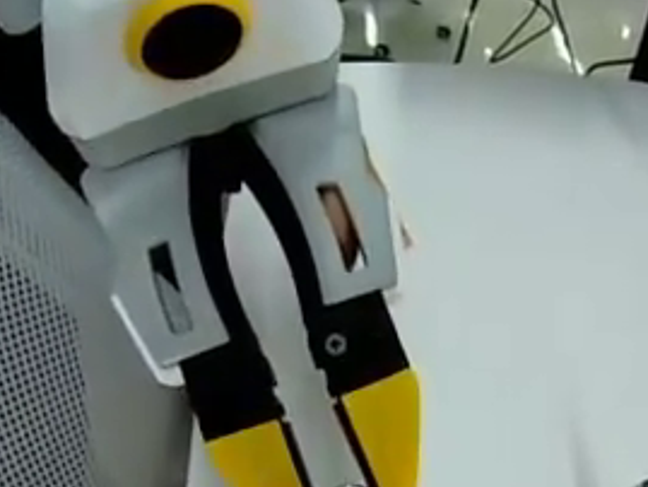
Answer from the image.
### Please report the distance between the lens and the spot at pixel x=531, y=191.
34.3 cm

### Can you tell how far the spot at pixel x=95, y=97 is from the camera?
10.6 cm

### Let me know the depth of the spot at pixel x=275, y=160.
14.2 cm

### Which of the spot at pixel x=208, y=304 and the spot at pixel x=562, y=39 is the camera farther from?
the spot at pixel x=562, y=39

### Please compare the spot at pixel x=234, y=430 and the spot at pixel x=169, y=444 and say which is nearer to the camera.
the spot at pixel x=234, y=430

